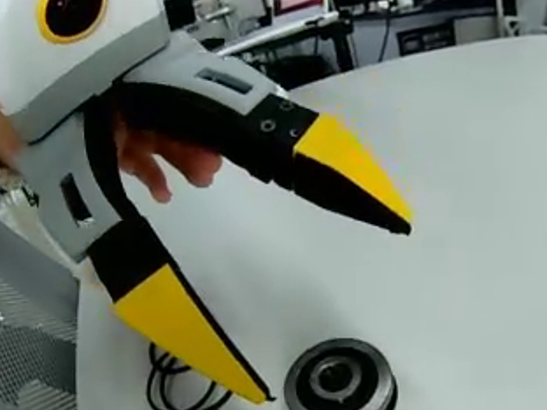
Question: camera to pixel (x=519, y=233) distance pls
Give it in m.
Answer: Its depth is about 0.181 m.

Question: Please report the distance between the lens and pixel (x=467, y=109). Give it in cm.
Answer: Its depth is about 36.6 cm.

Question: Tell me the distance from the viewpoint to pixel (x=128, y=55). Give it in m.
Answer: 0.135 m from the camera.

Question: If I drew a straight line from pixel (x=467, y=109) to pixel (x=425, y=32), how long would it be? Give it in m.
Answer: The distance is about 1.915 m.

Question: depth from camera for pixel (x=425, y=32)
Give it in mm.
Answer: Looks like 1904 mm.

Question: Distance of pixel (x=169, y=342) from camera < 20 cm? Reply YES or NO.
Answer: YES

